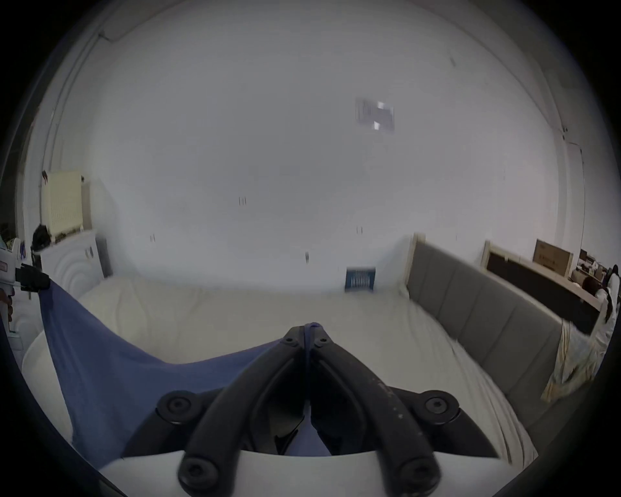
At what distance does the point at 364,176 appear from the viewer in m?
0.87

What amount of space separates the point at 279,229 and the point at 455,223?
1126 mm

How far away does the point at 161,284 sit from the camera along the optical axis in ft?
2.78

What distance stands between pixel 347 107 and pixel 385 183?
1.495ft

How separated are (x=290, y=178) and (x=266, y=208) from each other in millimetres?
190

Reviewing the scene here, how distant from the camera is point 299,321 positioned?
720mm

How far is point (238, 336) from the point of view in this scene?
595mm

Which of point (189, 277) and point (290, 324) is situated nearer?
point (290, 324)

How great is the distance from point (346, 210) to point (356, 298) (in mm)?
461

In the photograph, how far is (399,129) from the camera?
2.638ft

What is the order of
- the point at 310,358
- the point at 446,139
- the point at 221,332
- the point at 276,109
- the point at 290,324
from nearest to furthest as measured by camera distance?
1. the point at 310,358
2. the point at 221,332
3. the point at 290,324
4. the point at 276,109
5. the point at 446,139

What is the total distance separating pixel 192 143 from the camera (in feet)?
2.46

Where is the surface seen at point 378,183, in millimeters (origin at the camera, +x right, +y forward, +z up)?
(358, 885, 343)

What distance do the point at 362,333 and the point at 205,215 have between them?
0.94 m

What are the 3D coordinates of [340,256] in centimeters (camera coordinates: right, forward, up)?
(16.1, 97.6, -3.9)

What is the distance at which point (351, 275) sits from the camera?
1009 mm

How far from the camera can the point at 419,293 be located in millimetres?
790

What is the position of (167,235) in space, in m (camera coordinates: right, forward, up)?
(-0.845, 0.870, 0.082)

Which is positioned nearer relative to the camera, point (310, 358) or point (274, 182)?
point (310, 358)

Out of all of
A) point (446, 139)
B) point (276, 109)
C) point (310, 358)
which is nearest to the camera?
point (310, 358)

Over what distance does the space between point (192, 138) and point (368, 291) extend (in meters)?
1.31

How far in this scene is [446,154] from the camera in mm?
850

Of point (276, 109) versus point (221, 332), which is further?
point (276, 109)
